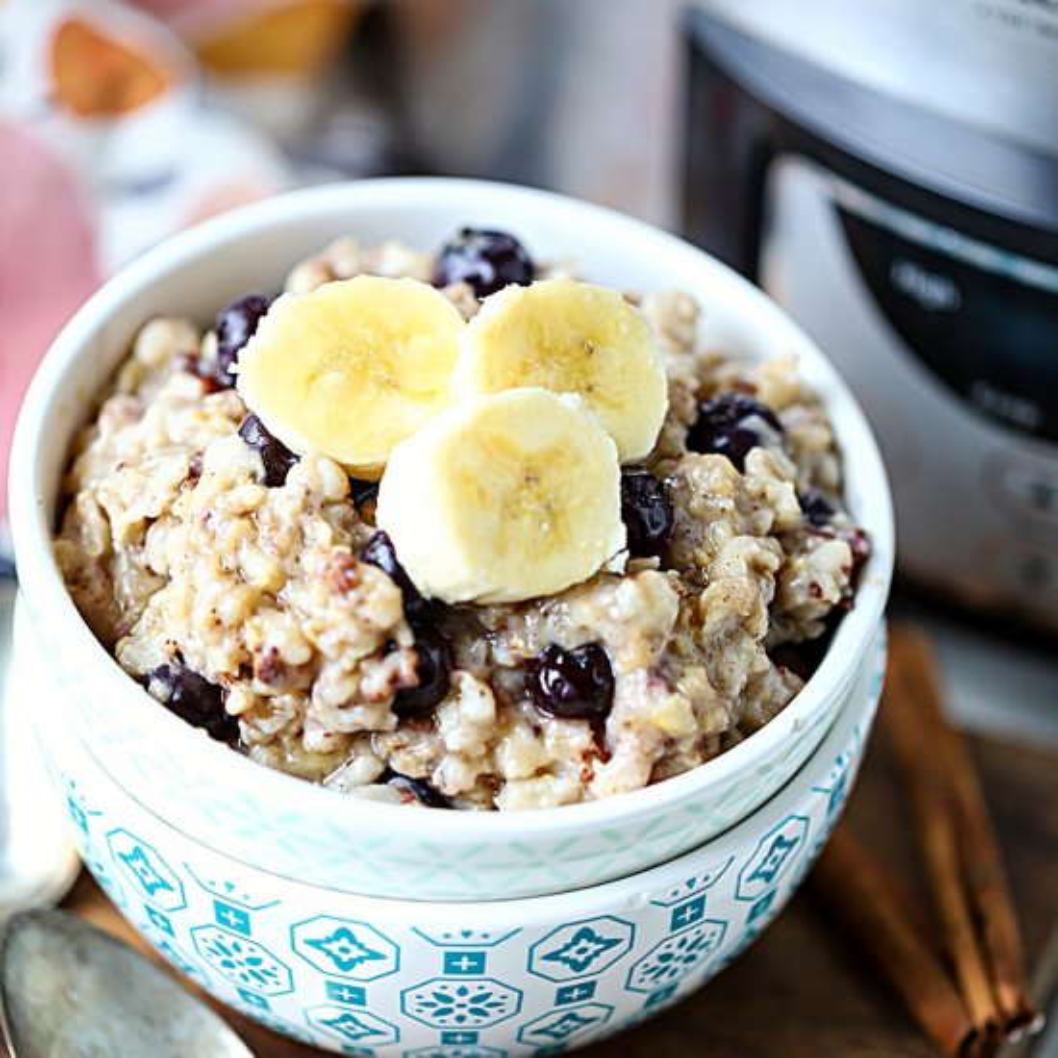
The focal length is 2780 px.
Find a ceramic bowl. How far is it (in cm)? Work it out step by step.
Location: (333, 818)
Opposite edges: (33, 387), (810, 749)
Size in the image = √((810 − 33)² + (749 − 387)²) = 857 px
Physical size ≈ 11.6 cm
Distance from the camera = focal length × physical size ÷ size in the image = 2780 × 11.6 ÷ 857 = 37.6 cm
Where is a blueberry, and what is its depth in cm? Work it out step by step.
Location: (483, 262)
Opposite edges: (437, 260), (531, 262)
Size in the image = √((531 − 437)² + (262 − 260)²) = 94 px
Physical size ≈ 1.4 cm
Distance from the camera = focal length × physical size ÷ size in the image = 2780 × 1.4 ÷ 94 = 41.4 cm
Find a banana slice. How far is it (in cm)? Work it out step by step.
Location: (504, 499)
Opposite edges: (381, 528), (620, 472)
Size in the image = √((620 − 381)² + (528 − 472)²) = 245 px
Physical size ≈ 3.2 cm
Distance from the camera = focal length × physical size ÷ size in the image = 2780 × 3.2 ÷ 245 = 36.3 cm
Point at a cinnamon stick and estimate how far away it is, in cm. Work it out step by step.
Location: (955, 843)
Opposite edges: (897, 628), (1008, 1035)
Size in the image = √((1008 − 897)² + (1035 − 628)²) = 422 px
Physical size ≈ 7.1 cm
Distance from the camera = focal length × physical size ÷ size in the image = 2780 × 7.1 ÷ 422 = 46.8 cm
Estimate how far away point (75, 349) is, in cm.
40.9
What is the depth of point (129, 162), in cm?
58.9
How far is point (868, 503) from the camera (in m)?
0.407
